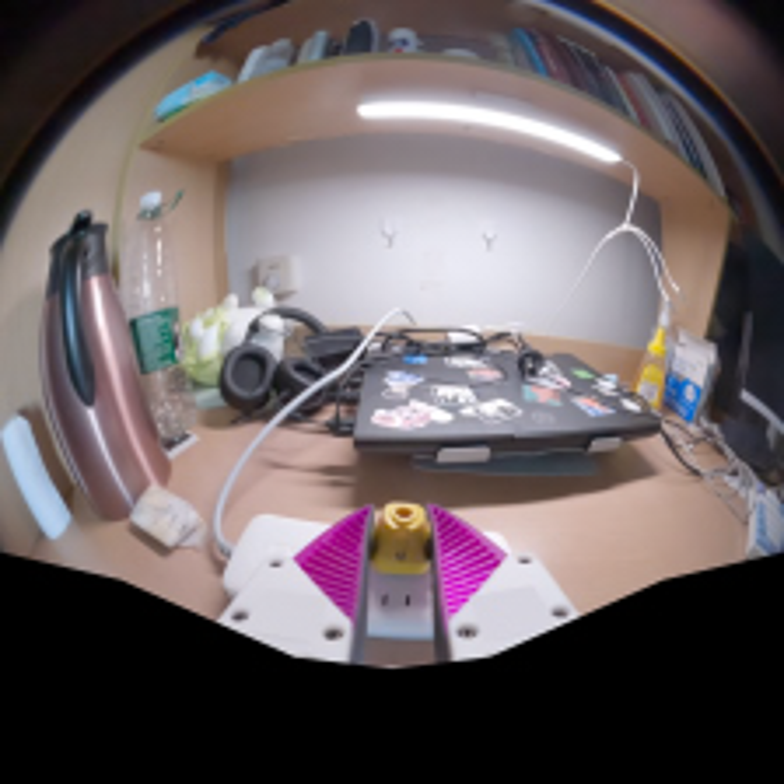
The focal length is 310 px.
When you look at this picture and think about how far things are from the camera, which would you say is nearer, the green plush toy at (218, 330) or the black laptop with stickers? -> black laptop with stickers
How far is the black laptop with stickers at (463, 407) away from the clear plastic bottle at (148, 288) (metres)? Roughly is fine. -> 0.37
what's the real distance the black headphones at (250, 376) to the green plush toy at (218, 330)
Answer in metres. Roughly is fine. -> 0.10
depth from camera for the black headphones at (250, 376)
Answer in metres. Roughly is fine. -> 0.39
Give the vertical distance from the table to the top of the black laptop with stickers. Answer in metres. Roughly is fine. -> 0.06
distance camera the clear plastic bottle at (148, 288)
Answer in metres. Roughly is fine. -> 0.25
